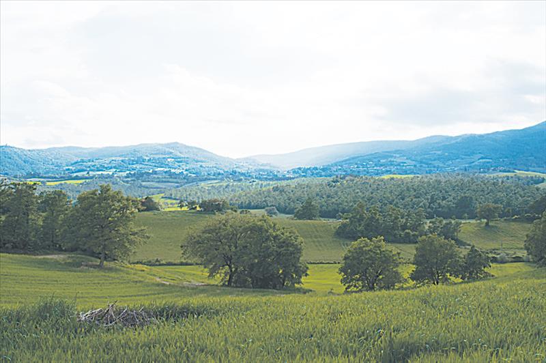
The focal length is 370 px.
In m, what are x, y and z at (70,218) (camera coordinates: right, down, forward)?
(-30.76, 5.65, 56.84)

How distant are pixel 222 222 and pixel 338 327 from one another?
46745mm

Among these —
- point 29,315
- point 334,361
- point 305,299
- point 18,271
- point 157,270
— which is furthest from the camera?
point 157,270

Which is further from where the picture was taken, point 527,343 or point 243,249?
point 243,249

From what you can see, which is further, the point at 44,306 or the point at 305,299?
the point at 305,299

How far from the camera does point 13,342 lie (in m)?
6.76

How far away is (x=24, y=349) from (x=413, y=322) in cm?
707

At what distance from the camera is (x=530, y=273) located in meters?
32.4

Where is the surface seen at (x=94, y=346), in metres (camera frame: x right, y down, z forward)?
(-3.12, 2.89, 6.54)

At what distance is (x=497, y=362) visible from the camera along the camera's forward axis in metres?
5.12

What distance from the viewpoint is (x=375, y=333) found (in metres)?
6.85

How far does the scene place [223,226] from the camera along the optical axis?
52594 millimetres

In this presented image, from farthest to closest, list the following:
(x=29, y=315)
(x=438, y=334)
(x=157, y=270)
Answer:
(x=157, y=270) → (x=29, y=315) → (x=438, y=334)

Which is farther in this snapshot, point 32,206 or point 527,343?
point 32,206

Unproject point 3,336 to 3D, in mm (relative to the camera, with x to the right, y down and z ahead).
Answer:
(-5172, 2969, 7184)

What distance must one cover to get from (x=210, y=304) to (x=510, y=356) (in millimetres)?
7516

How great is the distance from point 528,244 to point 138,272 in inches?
2328

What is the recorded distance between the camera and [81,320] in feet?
27.1

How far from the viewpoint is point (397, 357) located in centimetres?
602

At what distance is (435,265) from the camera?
2026 inches

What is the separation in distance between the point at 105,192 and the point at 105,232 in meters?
6.38

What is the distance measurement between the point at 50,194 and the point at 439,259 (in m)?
70.9

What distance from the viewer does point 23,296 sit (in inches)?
1361
